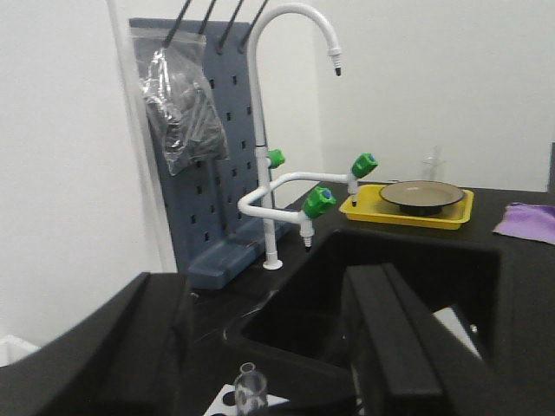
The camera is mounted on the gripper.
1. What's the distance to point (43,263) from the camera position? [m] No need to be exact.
0.68 meters.
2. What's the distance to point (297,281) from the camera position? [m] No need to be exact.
0.98 meters.
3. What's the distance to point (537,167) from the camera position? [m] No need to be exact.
1.27 meters.
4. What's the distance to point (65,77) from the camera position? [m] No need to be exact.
0.69 meters.
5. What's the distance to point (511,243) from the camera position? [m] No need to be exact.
1.00 meters.
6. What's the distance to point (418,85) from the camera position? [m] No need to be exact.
1.35 meters.
